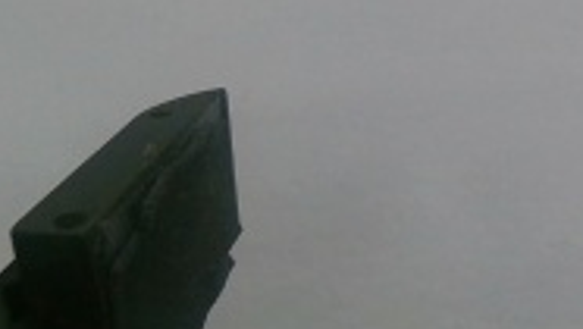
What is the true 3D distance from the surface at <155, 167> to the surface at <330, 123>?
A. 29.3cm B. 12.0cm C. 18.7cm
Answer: B
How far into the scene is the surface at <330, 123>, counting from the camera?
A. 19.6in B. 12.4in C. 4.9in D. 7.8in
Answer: D
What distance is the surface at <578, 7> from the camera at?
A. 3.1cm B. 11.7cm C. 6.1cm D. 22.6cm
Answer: D
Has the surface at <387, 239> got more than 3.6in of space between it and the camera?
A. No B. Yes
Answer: B
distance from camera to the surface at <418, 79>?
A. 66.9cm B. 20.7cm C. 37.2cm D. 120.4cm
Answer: B
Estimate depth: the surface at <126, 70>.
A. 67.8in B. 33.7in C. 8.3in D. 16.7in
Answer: C
